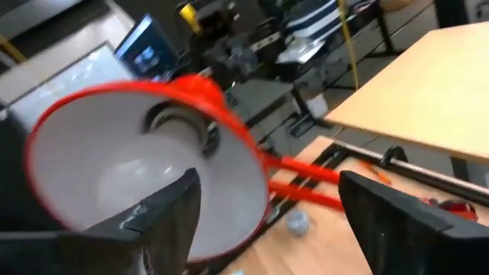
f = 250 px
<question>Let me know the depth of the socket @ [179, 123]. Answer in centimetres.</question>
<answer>13.1 cm.</answer>
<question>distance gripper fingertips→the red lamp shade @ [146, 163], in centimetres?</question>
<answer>7.0 cm.</answer>
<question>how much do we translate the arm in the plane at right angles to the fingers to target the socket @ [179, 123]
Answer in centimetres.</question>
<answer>Left 4.7 cm, up 1.7 cm.</answer>
